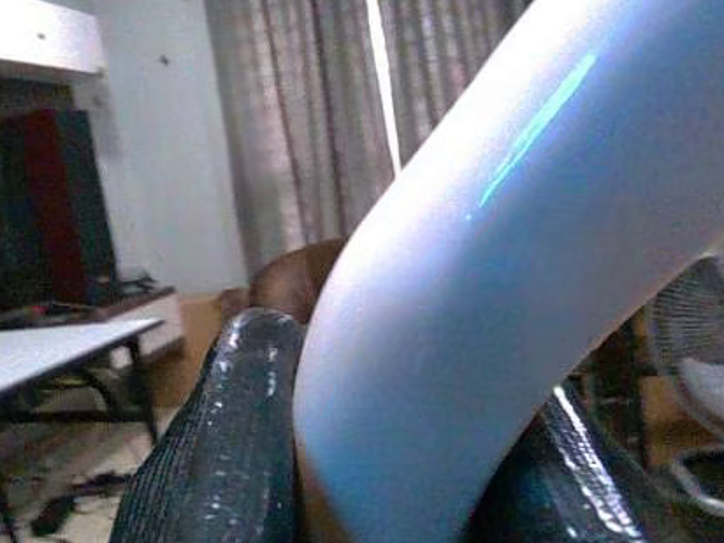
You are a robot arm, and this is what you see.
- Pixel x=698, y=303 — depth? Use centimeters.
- approx. 107.7 cm
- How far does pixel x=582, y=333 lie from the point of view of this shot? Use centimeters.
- approx. 7.0 cm
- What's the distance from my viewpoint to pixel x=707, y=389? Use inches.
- approx. 42.8 in
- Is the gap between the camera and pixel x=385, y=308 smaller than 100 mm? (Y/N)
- Y
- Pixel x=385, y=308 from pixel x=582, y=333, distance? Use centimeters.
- approx. 2.0 cm
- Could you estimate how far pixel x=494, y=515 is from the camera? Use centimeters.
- approx. 6.5 cm
